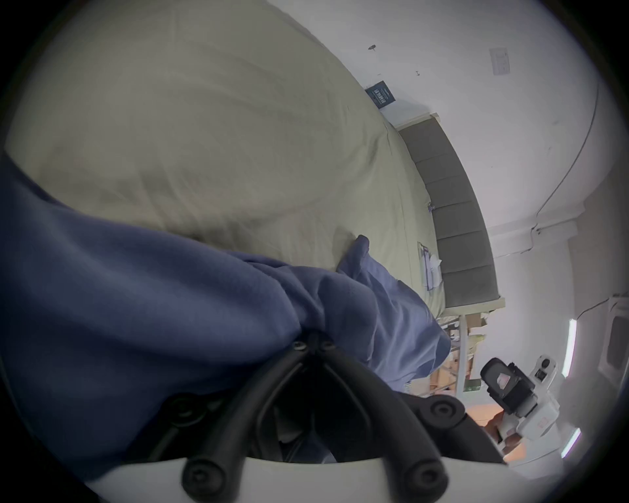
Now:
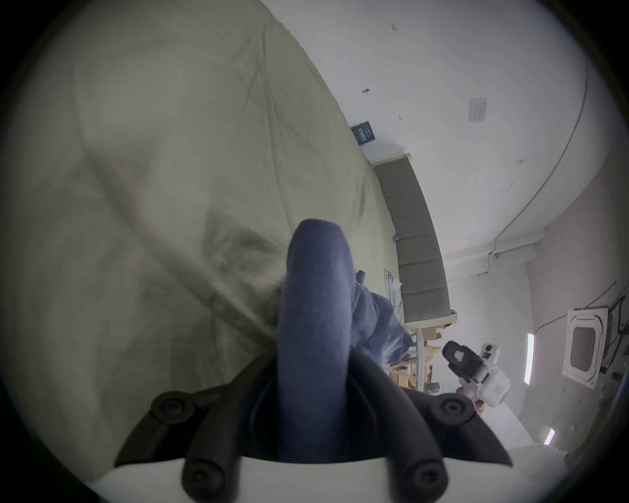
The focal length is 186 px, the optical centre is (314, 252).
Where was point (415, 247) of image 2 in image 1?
[454, 217]
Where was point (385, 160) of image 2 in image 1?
[410, 123]
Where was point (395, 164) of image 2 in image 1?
[422, 126]
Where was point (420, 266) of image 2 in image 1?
[461, 239]
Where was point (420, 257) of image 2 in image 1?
[461, 228]
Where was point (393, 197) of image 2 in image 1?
[424, 161]
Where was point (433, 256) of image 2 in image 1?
[475, 227]
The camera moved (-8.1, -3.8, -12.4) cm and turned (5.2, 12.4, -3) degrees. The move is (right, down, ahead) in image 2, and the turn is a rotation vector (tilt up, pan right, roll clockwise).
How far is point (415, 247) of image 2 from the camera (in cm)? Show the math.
Same point in image 1: (454, 217)
Lens distortion: too large to triangulate
Estimated depth ~ 100.9 cm
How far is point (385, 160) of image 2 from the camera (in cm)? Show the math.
Same point in image 1: (410, 123)
Lens distortion: too large to triangulate
Estimated depth ~ 127.7 cm
